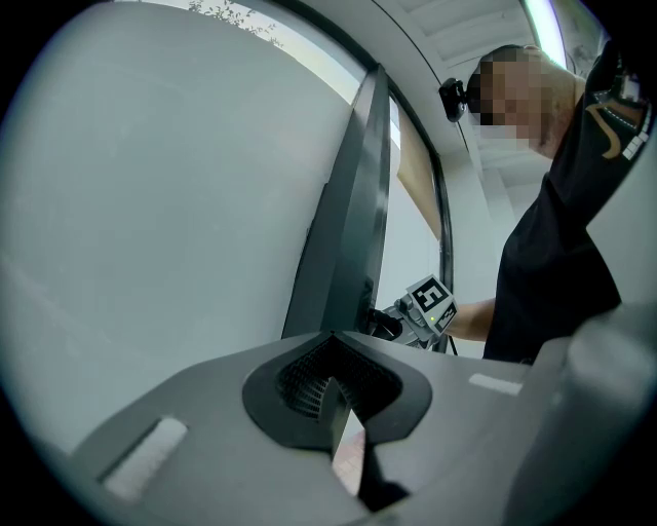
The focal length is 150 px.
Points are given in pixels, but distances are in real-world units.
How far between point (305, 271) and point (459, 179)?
1482 millimetres

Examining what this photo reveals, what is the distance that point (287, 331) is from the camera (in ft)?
0.697

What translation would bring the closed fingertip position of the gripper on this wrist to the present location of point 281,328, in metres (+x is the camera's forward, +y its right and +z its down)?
(0.116, -0.084, 0.055)

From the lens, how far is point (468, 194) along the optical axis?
89.7 cm

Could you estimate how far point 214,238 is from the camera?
0.177m

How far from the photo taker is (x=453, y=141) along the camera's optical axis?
37.28 inches

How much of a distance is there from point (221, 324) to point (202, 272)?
0.239ft

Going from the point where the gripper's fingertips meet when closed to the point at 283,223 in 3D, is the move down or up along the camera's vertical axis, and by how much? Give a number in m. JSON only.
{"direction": "up", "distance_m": 0.112}

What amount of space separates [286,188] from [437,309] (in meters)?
0.323

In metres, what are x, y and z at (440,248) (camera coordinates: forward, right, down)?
(0.873, 0.712, -0.073)

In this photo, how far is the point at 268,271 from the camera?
22.3 centimetres

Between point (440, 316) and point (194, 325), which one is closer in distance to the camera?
point (194, 325)

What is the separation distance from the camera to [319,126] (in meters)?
0.303

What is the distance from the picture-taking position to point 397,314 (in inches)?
10.97

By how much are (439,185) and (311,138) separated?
4.040ft

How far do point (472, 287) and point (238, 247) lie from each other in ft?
3.738

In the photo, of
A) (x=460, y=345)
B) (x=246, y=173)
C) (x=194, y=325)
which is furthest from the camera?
(x=460, y=345)

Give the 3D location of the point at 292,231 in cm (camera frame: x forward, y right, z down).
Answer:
(25.1, -6.4, -4.6)

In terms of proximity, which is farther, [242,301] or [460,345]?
[460,345]

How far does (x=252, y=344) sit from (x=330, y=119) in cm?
52.3

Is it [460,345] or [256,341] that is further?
[460,345]

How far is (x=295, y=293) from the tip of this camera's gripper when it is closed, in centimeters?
13.9

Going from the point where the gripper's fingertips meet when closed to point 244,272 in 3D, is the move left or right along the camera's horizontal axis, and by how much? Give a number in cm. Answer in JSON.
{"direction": "left", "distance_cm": 12.8}

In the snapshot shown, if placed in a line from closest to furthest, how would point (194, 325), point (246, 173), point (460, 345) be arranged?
point (194, 325)
point (246, 173)
point (460, 345)

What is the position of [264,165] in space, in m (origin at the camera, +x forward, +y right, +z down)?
(0.223, -0.110, -0.156)

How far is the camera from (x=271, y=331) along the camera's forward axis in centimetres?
21.7

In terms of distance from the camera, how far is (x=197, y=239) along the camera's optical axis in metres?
0.164
